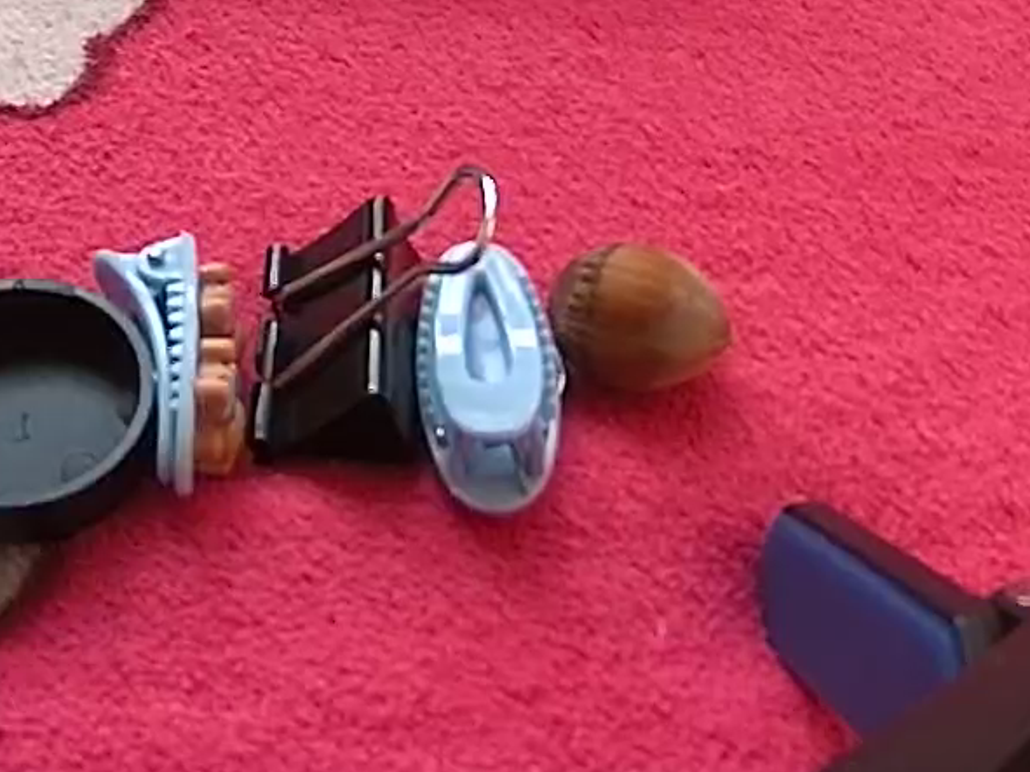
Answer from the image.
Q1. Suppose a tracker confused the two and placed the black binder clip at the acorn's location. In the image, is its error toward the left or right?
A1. right

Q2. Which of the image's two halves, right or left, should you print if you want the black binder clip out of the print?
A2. right

